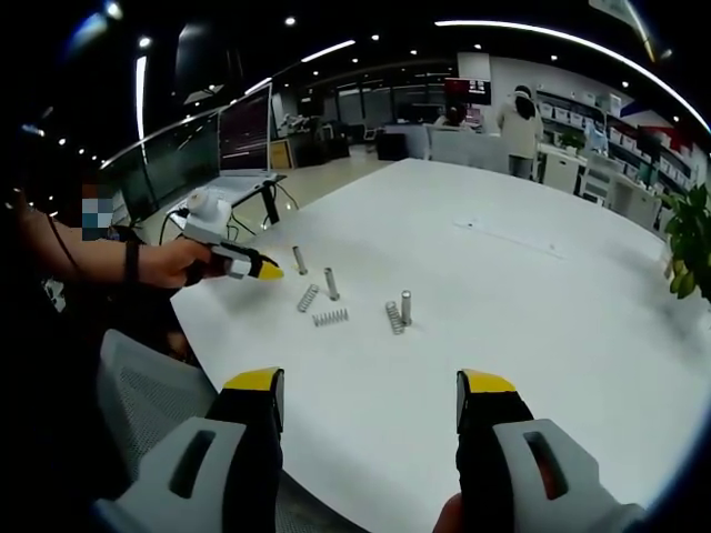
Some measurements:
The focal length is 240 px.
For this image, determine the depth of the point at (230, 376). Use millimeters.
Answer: 272 mm
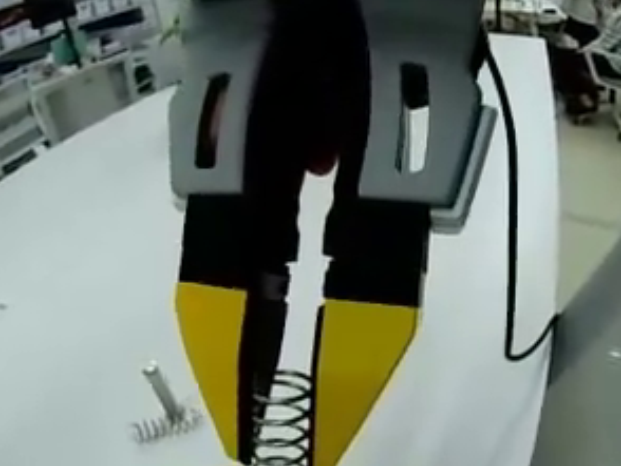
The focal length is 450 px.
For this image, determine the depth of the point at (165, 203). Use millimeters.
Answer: 631 mm
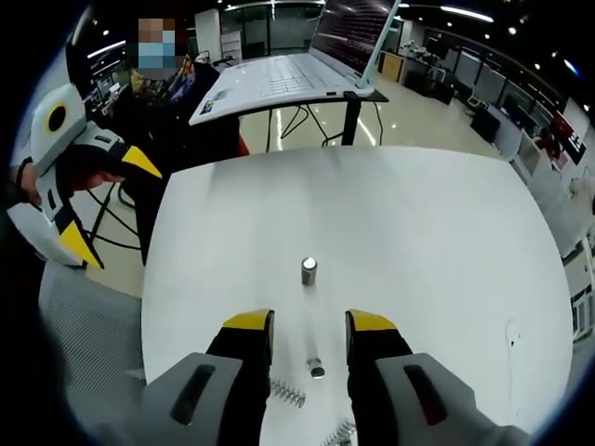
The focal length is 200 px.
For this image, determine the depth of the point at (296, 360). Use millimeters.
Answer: 180 mm
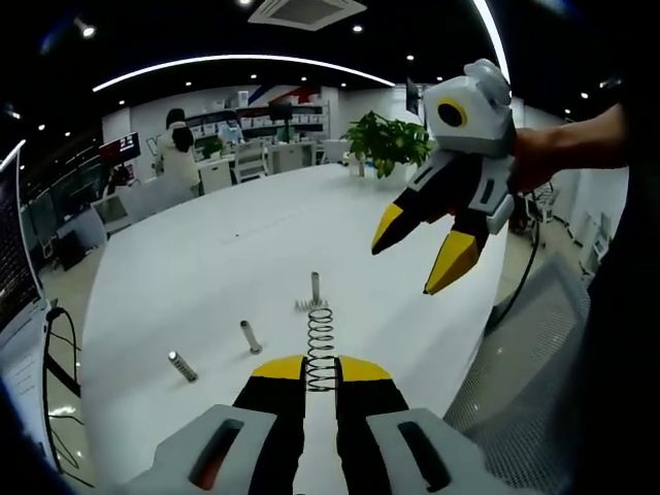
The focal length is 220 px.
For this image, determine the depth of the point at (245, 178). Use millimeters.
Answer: 2794 mm
